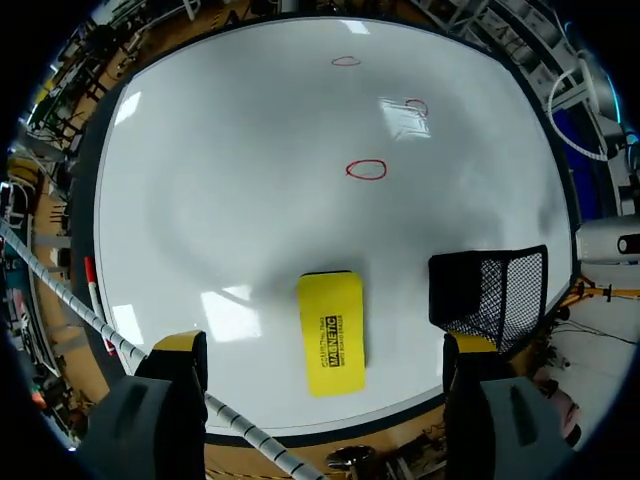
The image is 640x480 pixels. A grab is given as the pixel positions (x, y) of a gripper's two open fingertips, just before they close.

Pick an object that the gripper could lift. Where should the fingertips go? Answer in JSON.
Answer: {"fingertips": [[290, 336], [371, 328]]}

